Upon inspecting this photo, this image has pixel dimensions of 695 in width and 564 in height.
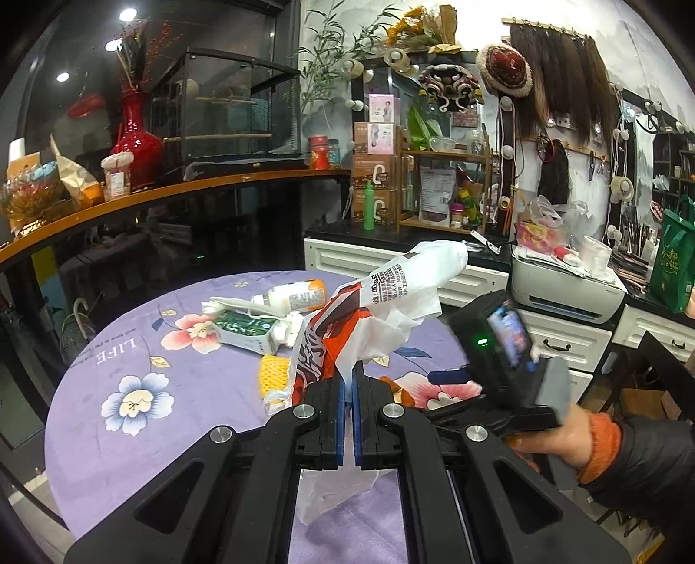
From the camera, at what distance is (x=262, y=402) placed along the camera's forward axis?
315mm

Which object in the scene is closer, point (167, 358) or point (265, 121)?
point (167, 358)

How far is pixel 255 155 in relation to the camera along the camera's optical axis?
90.0 cm

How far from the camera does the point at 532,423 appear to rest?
0.14 meters

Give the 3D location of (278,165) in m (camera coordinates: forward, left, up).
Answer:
(0.969, 0.285, 0.509)

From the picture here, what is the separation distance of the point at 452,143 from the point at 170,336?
1.11 m

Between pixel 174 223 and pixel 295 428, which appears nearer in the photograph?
pixel 295 428

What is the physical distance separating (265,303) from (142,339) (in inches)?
11.14

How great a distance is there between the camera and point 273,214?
5.206ft

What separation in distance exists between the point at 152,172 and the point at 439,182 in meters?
1.07

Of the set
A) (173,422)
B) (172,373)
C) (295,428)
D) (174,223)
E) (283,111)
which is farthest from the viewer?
(174,223)

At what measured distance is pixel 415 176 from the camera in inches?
42.40

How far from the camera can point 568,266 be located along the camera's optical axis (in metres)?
0.57

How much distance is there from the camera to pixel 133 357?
36.6 cm

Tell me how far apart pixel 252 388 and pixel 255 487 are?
0.32 m

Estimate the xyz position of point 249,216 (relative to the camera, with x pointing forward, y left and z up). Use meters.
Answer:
(1.620, 0.653, 0.492)

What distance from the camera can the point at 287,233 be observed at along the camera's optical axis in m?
1.57
